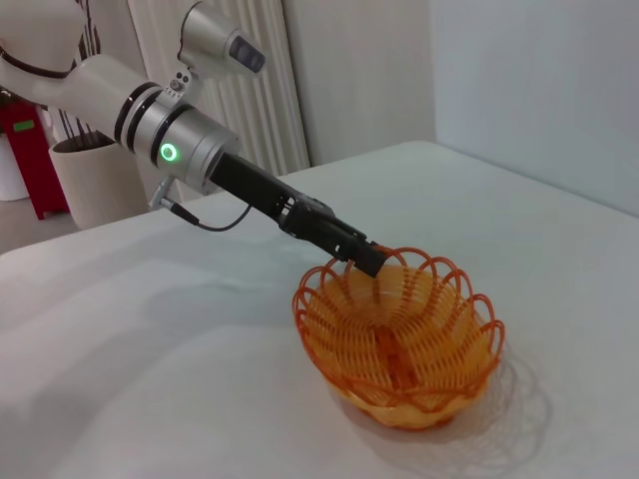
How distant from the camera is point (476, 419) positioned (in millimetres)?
363

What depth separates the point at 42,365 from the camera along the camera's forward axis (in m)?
0.492

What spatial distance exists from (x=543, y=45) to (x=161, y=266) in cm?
45.1

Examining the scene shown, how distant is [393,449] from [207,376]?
0.517ft

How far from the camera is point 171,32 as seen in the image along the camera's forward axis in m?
1.794

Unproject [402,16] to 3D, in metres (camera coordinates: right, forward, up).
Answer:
(0.161, 1.269, 0.468)

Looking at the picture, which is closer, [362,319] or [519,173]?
[362,319]

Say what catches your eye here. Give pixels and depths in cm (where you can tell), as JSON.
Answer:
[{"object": "white radiator", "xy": [221, 81]}, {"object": "basket", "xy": [399, 340], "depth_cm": 43.9}]

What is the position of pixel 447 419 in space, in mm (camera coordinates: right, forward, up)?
(74, 367, -108)

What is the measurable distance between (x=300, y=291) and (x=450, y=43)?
470mm

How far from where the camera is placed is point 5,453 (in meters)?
0.400

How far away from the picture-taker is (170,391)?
0.434 meters

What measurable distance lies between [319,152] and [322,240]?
5.330 feet

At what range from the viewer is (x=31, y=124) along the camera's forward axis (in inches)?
103.21

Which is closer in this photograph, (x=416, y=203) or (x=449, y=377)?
(x=449, y=377)

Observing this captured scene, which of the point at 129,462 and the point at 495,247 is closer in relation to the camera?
the point at 129,462

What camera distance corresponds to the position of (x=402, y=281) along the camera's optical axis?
1.545ft

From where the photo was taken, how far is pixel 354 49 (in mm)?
1527
